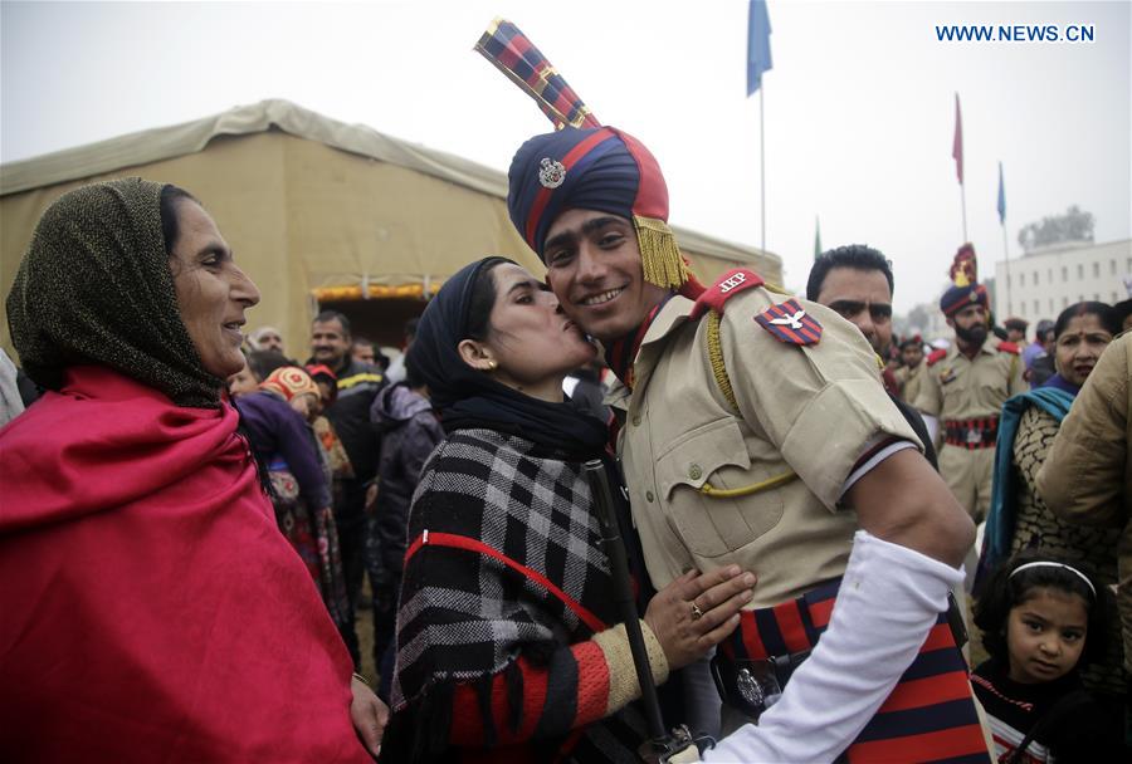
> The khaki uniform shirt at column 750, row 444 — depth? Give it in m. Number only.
0.983
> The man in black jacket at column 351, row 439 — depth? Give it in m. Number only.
2.948
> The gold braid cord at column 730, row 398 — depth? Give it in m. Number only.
0.995
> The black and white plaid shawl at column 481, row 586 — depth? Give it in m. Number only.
1.012
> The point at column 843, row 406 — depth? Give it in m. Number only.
0.867
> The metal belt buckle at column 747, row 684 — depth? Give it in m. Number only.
1.014
